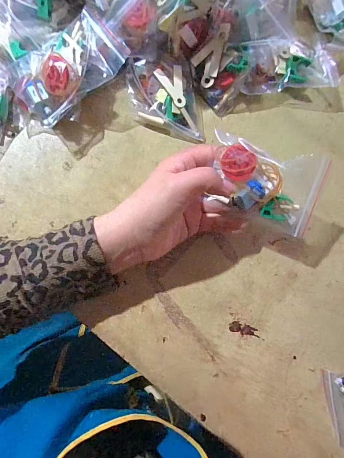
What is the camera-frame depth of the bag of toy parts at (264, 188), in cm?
27.9
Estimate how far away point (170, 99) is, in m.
0.308
